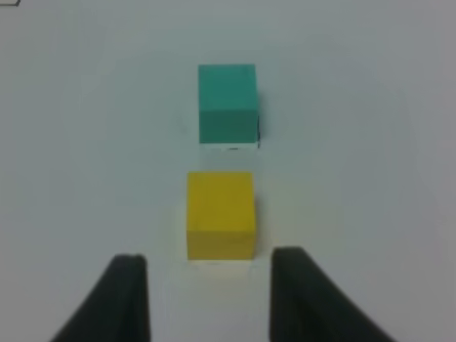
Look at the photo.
In the direction the gripper is pointing, how far off is the teal cube @ 229,102? Tell me briefly.
The teal cube @ 229,102 is 11.5 inches ahead.

In 3D, how far are the fingertips from the yellow cube @ 220,214? Tell me briefly.
The fingertips are 9.6 inches from the yellow cube @ 220,214.

From the wrist camera, does the teal cube @ 229,102 show up left or right of the gripper? Tell me briefly.
The teal cube @ 229,102? right.

